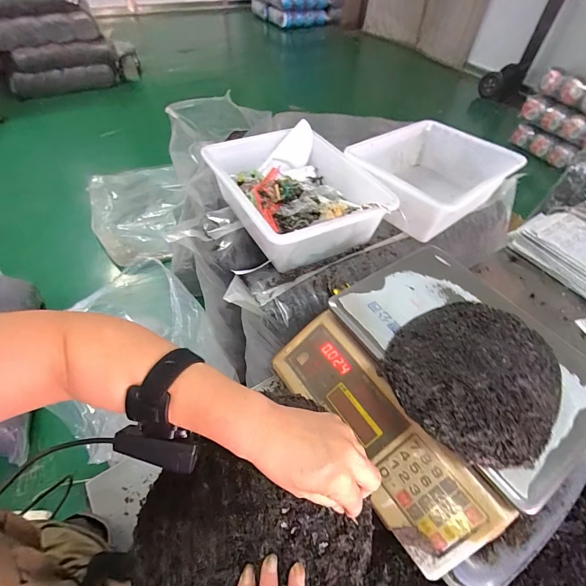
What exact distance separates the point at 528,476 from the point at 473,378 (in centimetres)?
10.8

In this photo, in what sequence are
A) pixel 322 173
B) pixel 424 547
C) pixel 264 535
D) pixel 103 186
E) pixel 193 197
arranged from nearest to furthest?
pixel 264 535
pixel 424 547
pixel 322 173
pixel 193 197
pixel 103 186

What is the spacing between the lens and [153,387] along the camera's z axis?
25.6 centimetres

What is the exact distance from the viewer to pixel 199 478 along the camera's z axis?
0.293m

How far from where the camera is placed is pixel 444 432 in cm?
32.5

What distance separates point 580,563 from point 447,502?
35.1cm

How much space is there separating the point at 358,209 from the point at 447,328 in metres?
0.292

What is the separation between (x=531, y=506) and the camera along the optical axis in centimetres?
32.0

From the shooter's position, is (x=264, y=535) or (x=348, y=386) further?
(x=348, y=386)

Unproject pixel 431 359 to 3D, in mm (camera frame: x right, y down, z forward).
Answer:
(163, 79, 382)

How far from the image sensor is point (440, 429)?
12.85 inches

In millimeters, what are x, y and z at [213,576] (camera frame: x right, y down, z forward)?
(-62, 222, 246)

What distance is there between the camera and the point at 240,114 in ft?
4.821

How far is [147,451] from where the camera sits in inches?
10.88

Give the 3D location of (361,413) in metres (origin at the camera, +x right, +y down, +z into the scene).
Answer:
(0.092, 0.161, 0.429)

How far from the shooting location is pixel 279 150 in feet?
2.606

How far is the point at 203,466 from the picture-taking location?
0.298 meters

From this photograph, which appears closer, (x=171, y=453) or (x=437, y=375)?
(x=171, y=453)

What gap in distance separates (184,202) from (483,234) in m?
1.641

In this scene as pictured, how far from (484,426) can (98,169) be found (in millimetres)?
2758

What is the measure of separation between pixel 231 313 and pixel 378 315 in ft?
1.503

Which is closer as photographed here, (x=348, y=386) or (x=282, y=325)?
(x=348, y=386)

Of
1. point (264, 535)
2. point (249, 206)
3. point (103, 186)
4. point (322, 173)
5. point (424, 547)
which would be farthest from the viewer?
point (103, 186)
